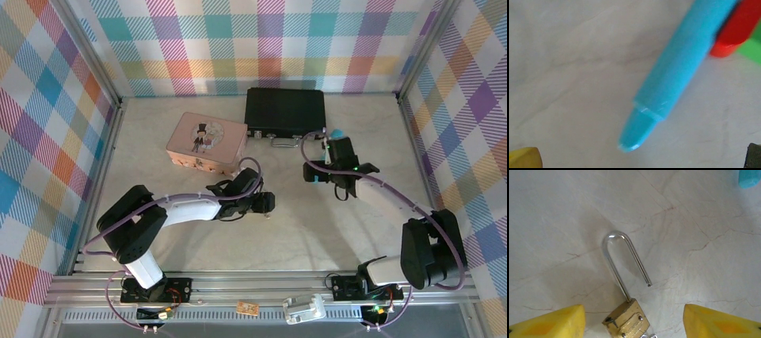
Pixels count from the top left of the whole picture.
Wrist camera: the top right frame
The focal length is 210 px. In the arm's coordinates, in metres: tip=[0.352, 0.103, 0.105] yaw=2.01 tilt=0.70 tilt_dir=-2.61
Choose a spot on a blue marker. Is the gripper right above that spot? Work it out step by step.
Blue marker: at (696, 42)
Where the gripper would land: (651, 144)
Offset right in the picture ≈ 0.038 m
Offset up in the picture ≈ 0.078 m
Picture right, in the arm's axes = (cos(yaw), sin(yaw)) = (cos(2.01), sin(2.01)) = (-0.425, 0.905)
Picture up, in the arm's axes = (-sin(yaw), cos(yaw)) = (-0.905, -0.425)
Move = offset right × picture right + offset up × picture up = 0.038 × (-0.425, 0.905) + 0.078 × (-0.905, -0.425) = (-0.087, 0.001) m
Goal = tip + move = (0.352, 0.103) + (-0.087, 0.001) = (0.265, 0.104) m
Length of the move = √((-0.087)² + 0.001²) = 0.087 m
Lined up (within 0.02 m)? 0.087 ≥ 0.02, so no
